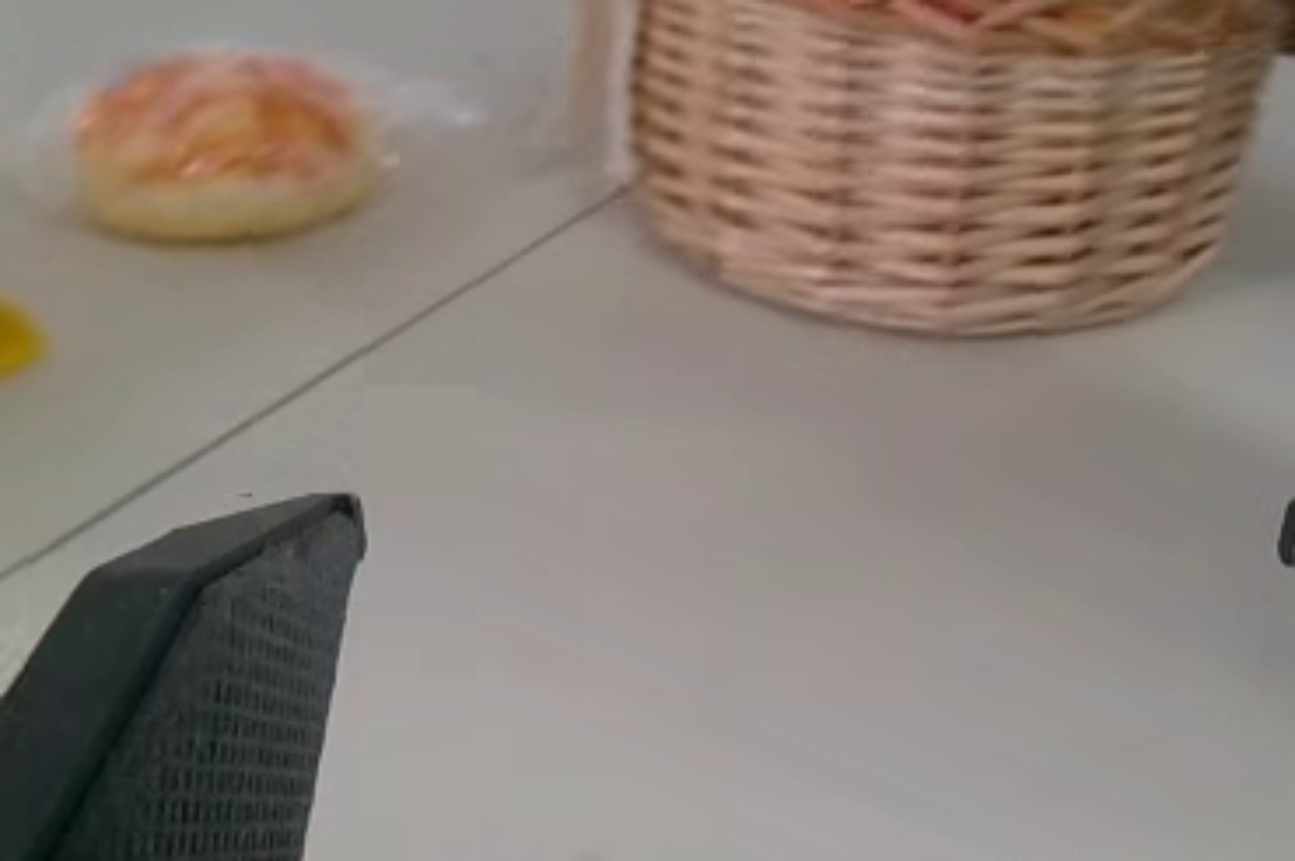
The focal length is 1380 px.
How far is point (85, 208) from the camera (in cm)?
44.9
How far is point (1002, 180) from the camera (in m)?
0.384
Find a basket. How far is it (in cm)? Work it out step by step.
Position in the image: (876, 145)
Edges: (624, 34), (1252, 120)
Size in the image = √((1252 − 624)² + (120 − 34)²) = 634 px
Real size ≈ 18.8 cm
Depth = focal length × real size ÷ size in the image = 1380 × 18.8 ÷ 634 = 40.9 cm
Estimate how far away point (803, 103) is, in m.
0.379
